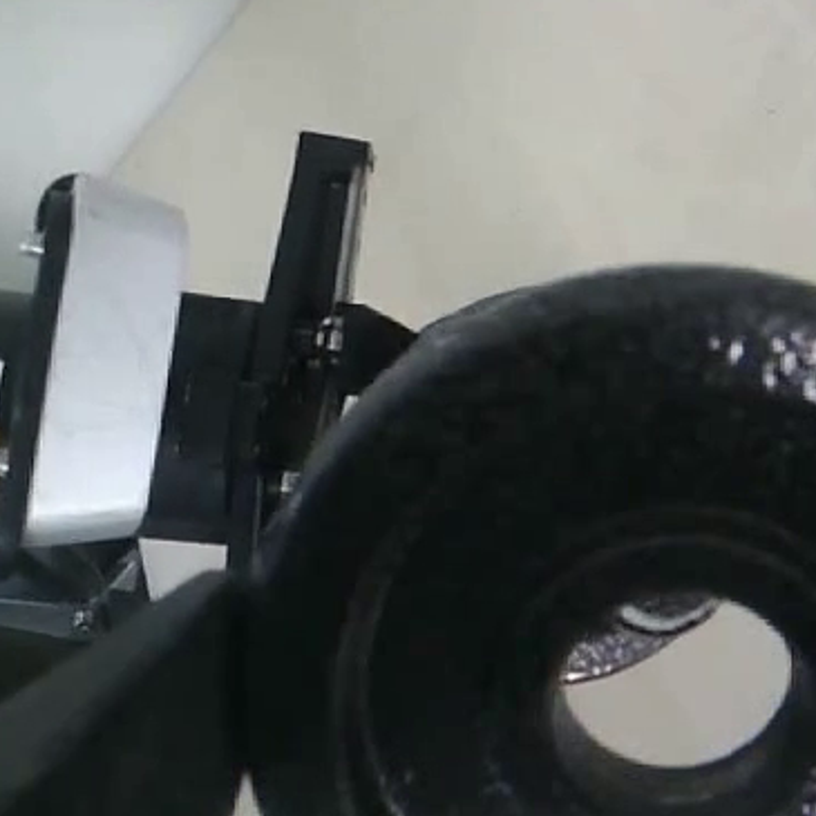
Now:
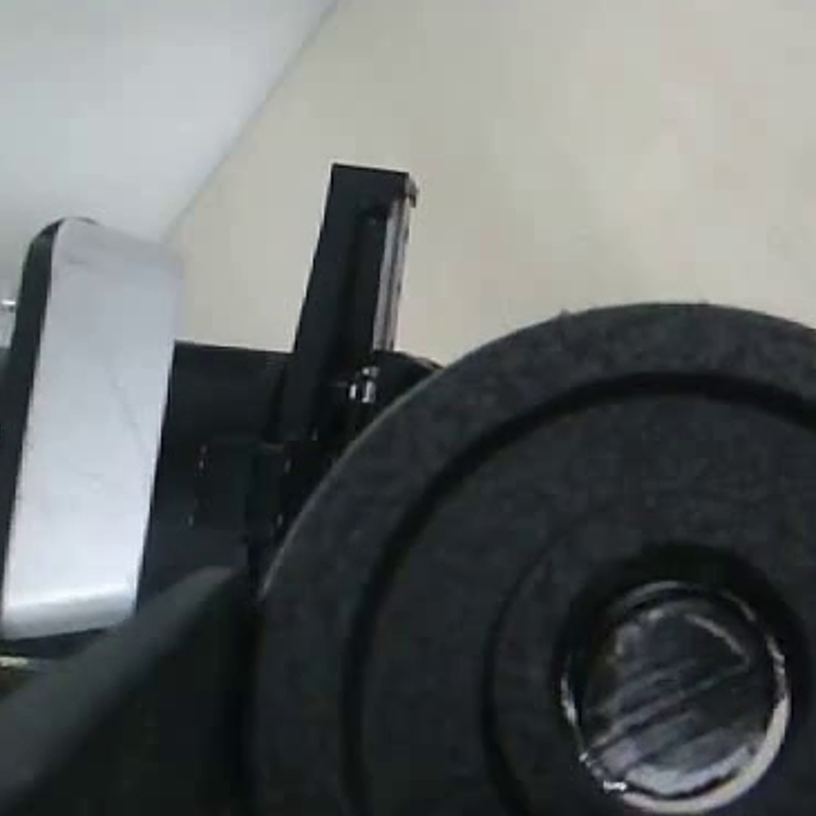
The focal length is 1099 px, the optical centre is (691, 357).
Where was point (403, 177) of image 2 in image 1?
[365, 146]
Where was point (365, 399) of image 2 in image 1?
[331, 346]
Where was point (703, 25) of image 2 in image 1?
[629, 10]
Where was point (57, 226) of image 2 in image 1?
[69, 182]
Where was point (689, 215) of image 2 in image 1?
[616, 190]
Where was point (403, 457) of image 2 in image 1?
moved
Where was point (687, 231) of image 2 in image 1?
[614, 205]
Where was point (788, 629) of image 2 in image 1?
moved
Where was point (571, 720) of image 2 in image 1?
on the gripper
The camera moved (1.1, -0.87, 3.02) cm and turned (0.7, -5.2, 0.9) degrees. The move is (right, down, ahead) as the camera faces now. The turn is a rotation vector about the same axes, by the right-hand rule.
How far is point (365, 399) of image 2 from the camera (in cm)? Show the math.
Match in image 1: (331, 346)
Lens distortion: small
With the camera's turn undone = (331, 346) rotated by (-0.7, 5.2, -0.9) degrees = (439, 364)
Shift in x = 439 − 365 = 74 px
Pixels from centre = 439 − 691 = -252 px
Depth = (focal length × move right − pixels from centre × move ahead) / shift = (1099 × 1.1 − (-252) × 3.02) / 74 = (1208.9 − (-761.04)) / 74 = 1969.94 / 74 = 26.6 cm
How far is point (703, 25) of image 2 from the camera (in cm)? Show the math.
Match in image 1: (629, 10)
Lens distortion: small
With the camera's turn undone = (629, 10) rotated by (-0.7, 5.2, -0.9) degrees = (724, 25)
Shift in x = 724 − 703 = 21 px
Pixels from centre = 724 − 691 = 33 px
Depth = (focal length × move right − pixels from centre × move ahead) / shift = (1099 × 1.1 − 33 × 3.02) / 21 = (1208.9 − 99.66) / 21 = 1109.24 / 21 = 52.8 cm
